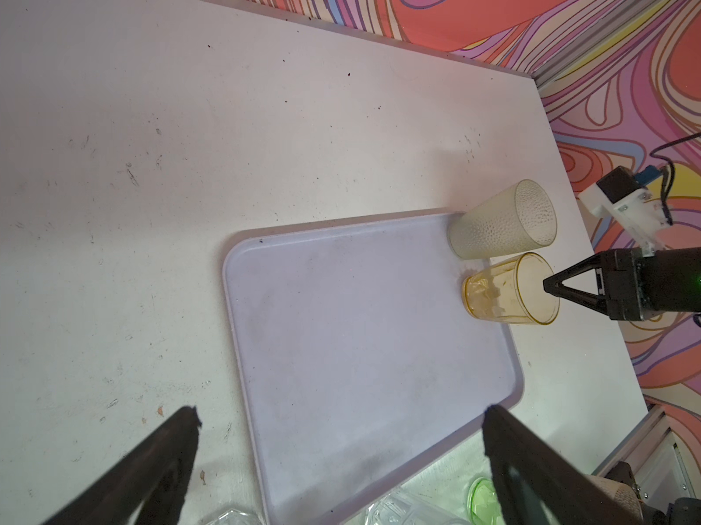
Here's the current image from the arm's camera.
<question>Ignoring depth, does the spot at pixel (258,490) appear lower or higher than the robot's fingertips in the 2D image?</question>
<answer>The spot at pixel (258,490) is lower in the 2D image.</answer>
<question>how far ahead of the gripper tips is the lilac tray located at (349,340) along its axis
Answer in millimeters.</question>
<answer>196 millimeters.</answer>
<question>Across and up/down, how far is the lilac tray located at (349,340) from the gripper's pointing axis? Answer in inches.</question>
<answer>Move 0.6 inches to the right and 5.4 inches down.</answer>
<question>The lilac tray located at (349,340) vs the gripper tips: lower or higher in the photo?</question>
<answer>In the photo, the lilac tray located at (349,340) appears higher than the gripper tips.</answer>
